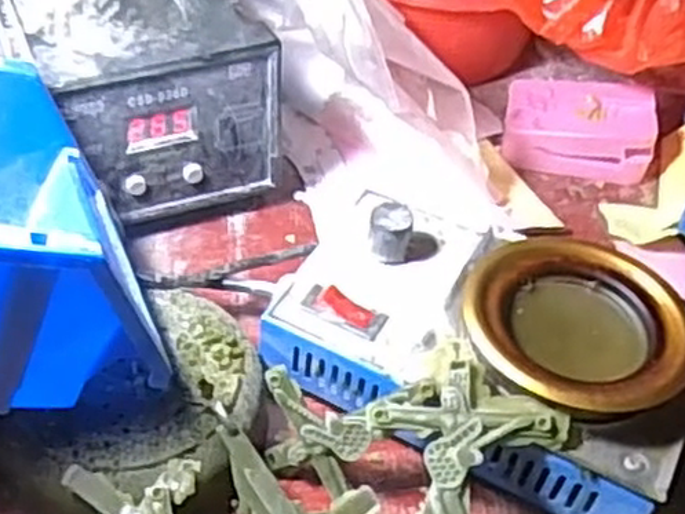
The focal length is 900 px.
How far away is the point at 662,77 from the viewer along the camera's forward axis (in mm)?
554

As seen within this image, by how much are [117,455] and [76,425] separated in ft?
0.065

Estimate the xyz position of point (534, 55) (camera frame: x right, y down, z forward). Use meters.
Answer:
(0.111, -0.118, 0.554)

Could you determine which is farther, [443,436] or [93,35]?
[93,35]

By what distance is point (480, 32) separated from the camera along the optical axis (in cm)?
51.8

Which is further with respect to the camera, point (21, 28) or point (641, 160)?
point (641, 160)

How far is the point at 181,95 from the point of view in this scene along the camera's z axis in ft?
1.274

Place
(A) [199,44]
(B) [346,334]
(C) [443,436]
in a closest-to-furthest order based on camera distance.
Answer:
(C) [443,436], (B) [346,334], (A) [199,44]

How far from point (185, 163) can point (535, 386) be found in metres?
0.188

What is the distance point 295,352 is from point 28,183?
13.0cm

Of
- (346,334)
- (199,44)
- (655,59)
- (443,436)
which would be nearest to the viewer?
(443,436)

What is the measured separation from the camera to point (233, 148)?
41.7 centimetres

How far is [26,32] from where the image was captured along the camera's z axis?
386mm

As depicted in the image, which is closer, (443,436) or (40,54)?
(443,436)

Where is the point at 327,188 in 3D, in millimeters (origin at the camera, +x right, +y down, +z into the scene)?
(-8, -35, 463)

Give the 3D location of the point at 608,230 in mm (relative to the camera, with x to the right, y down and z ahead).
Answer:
(126, -13, 457)

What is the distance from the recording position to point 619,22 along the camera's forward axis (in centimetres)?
45.6

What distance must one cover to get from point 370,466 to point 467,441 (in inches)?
2.11

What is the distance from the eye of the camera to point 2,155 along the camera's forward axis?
346 mm

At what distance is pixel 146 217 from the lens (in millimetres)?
419

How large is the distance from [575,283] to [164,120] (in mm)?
184

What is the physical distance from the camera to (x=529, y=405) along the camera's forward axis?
0.317 meters

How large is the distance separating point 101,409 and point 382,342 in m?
0.107
